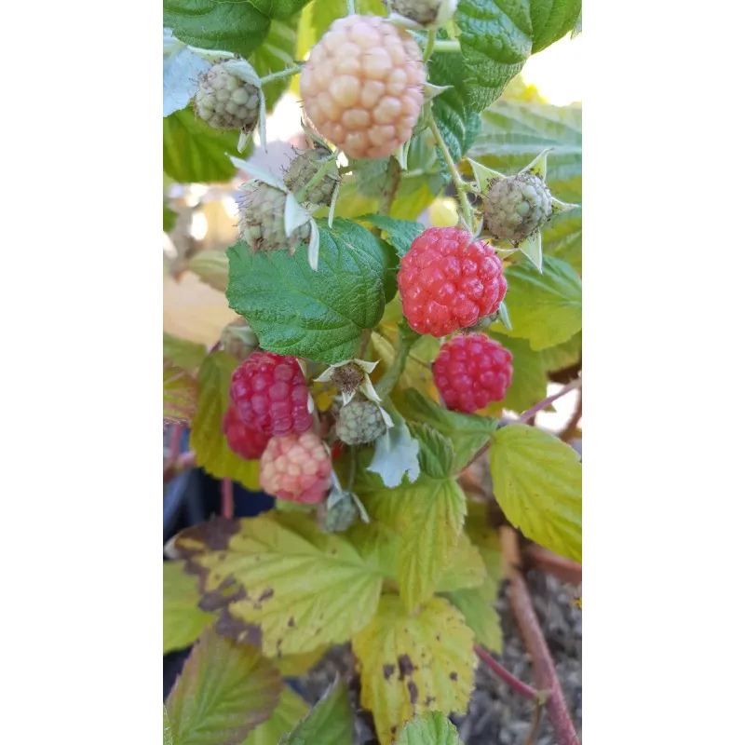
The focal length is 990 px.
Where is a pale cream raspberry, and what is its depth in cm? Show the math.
Position in the image: (363, 85)
Opposite edges: (361, 16), (365, 155)
Size in pixels = √((365 - 361)² + (155 - 16)²) = 139 px
True size ≈ 2.1 cm
Depth = focal length · true size / size in pixels = 990 · 2.1 / 139 = 15.0 cm
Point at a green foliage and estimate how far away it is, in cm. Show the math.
Position in the image: (312, 293)
Opposite edges: (230, 306), (385, 278)
Size in pixels = √((385 - 230)² + (306 - 278)²) = 158 px
True size ≈ 3.0 cm
Depth = focal length · true size / size in pixels = 990 · 3.0 / 158 = 18.8 cm
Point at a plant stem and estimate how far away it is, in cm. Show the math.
Position in the image: (453, 173)
Opposite edges: (431, 117), (472, 225)
Size in pixels = √((472 - 431)² + (225 - 117)²) = 116 px
True size ≈ 2.1 cm
Depth = focal length · true size / size in pixels = 990 · 2.1 / 116 = 17.9 cm
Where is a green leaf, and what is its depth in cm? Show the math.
Position in the image: (281, 581)
Opposite edges: (175, 546), (374, 609)
Size in pixels = √((374 - 175)² + (609 - 546)²) = 209 px
True size ≈ 5.3 cm
Depth = focal length · true size / size in pixels = 990 · 5.3 / 209 = 25.1 cm
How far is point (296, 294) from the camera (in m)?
0.18
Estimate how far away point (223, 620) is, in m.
0.25
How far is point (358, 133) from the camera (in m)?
0.15
